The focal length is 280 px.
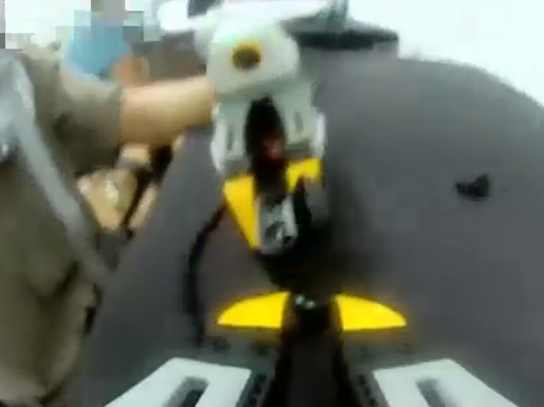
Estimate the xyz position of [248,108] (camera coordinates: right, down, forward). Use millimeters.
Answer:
(-22, -82, 233)

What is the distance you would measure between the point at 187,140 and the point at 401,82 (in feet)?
1.271

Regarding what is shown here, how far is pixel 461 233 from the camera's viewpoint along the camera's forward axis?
6.70 inches

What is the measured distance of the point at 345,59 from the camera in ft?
1.936

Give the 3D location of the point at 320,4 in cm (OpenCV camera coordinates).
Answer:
(11.0, -50.6, 57.3)

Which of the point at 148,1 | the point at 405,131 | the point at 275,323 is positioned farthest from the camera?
the point at 148,1

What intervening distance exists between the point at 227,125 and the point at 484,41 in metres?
0.805

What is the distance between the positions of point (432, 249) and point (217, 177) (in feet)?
0.627

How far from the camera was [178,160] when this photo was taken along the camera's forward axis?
0.949ft

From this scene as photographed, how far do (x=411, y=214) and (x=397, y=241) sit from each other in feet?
0.105

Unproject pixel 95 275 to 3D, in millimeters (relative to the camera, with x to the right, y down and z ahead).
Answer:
(-248, 107, 324)

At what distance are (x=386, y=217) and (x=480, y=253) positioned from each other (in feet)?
0.252

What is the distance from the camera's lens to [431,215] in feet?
0.621

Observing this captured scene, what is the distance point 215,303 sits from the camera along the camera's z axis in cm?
15.8

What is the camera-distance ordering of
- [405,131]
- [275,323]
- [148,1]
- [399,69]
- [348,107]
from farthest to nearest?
[148,1]
[399,69]
[348,107]
[405,131]
[275,323]

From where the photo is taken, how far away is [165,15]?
83.35 inches

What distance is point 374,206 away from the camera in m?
0.207

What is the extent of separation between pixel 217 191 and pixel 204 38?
133 millimetres

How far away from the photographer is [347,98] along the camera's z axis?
0.382m

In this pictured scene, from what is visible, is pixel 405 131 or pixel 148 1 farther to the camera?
pixel 148 1

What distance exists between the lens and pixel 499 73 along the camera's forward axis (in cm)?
49.8

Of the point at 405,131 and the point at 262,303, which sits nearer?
the point at 262,303
